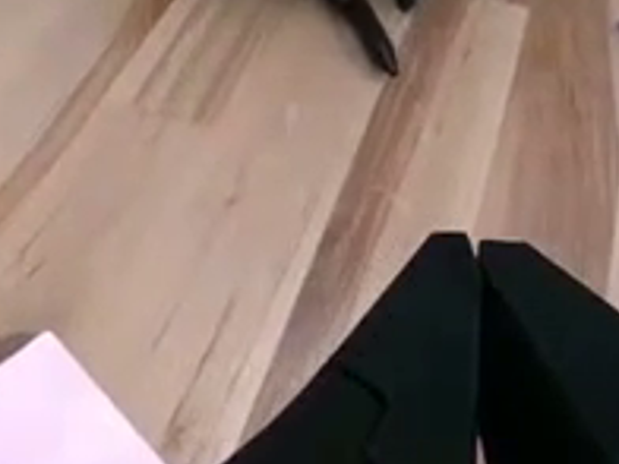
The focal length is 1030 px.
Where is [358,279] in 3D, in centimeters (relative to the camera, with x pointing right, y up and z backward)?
(1.5, -1.3, -30.9)

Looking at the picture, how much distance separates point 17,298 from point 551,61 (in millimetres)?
211

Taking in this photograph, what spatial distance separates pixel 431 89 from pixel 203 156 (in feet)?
0.290

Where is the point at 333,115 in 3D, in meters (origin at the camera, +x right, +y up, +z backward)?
(0.009, 0.041, -0.355)

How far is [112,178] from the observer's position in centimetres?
32.8

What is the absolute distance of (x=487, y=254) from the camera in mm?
99

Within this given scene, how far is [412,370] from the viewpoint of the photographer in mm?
74

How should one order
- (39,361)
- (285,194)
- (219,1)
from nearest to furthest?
(39,361)
(285,194)
(219,1)

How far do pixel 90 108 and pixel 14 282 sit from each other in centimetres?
7.3

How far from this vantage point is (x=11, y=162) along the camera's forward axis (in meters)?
0.330

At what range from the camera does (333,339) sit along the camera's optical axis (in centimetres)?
29.5

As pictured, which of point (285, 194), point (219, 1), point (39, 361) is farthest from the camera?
point (219, 1)

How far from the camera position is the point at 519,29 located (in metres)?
0.395

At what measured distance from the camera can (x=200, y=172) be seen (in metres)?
0.333

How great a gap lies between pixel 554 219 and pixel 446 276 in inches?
9.68

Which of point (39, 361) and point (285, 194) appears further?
point (285, 194)

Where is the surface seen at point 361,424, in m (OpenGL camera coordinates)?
(0.003, -0.012, -0.067)

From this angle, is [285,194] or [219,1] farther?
[219,1]

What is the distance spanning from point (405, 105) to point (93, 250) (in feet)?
0.396

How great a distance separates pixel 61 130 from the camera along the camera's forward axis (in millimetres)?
340

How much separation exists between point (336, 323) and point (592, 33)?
178 mm

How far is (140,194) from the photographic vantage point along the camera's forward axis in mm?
325
